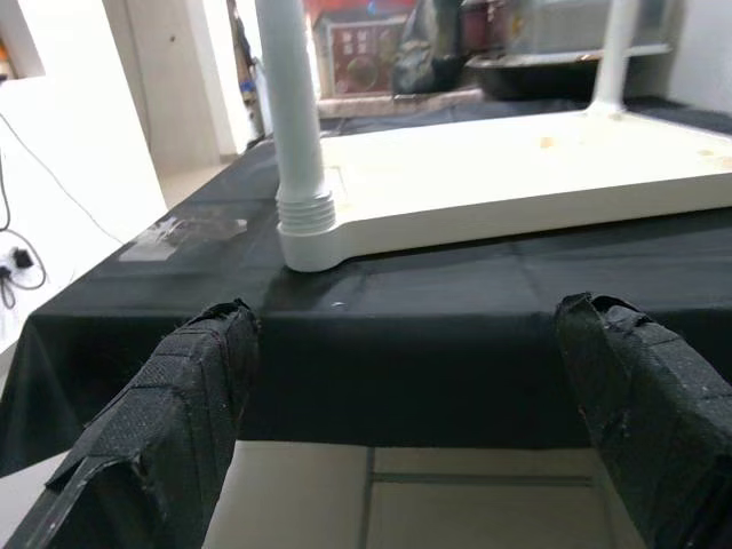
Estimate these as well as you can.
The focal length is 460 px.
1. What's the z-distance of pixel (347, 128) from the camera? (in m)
I'd say 0.893 meters.
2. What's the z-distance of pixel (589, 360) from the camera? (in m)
I'd say 0.088 meters.
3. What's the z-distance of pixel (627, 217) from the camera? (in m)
I'd say 0.388 meters.
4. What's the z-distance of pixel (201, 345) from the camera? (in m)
I'd say 0.079 meters.
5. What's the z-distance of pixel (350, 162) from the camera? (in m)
I'd say 0.587 meters.
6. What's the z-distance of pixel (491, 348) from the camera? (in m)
I'd say 0.282 meters.
